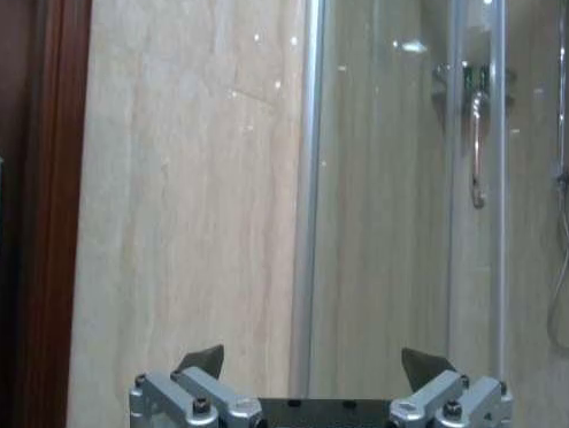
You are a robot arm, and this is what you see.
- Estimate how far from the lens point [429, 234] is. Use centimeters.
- 71.6 centimeters
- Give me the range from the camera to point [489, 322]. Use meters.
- 0.642 meters
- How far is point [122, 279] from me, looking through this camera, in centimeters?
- 69.3 centimeters
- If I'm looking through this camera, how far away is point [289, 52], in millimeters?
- 961 millimeters
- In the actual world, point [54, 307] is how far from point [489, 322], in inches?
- 28.9 inches
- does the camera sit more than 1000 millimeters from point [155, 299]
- No
